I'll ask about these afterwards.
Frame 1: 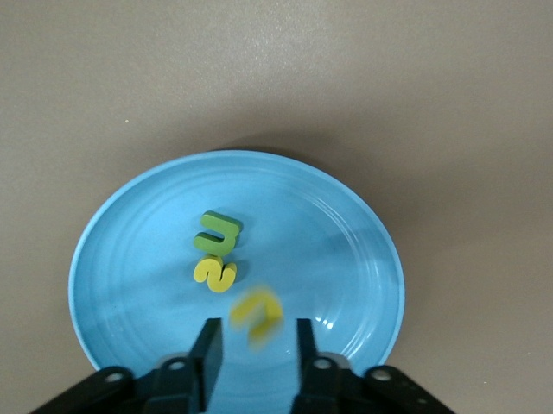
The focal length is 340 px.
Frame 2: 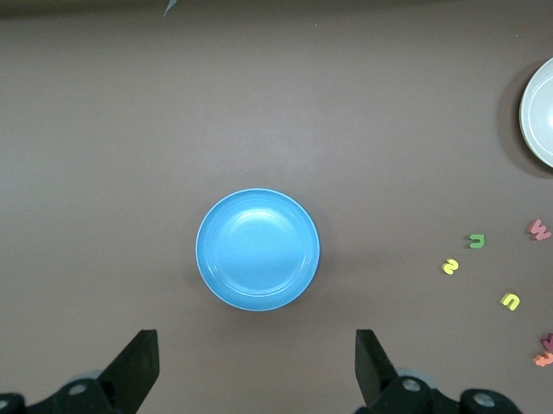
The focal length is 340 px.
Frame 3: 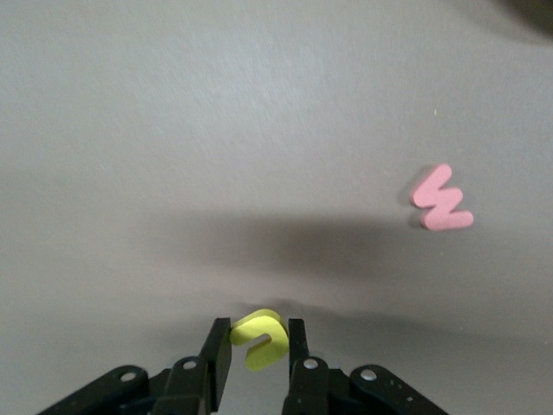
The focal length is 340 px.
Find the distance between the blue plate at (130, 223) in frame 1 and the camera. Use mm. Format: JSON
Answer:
{"value_mm": 189}
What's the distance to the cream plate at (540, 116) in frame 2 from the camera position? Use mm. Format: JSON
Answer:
{"value_mm": 541}
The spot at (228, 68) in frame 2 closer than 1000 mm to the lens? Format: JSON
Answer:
{"value": true}
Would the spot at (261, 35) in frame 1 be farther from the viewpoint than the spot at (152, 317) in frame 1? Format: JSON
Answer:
{"value": false}
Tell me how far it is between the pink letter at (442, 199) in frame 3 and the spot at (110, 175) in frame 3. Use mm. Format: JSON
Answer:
{"value_mm": 181}
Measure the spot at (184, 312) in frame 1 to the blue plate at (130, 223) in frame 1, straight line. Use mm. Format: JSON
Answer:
{"value_mm": 69}
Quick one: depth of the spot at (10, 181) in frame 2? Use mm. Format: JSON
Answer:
{"value_mm": 552}
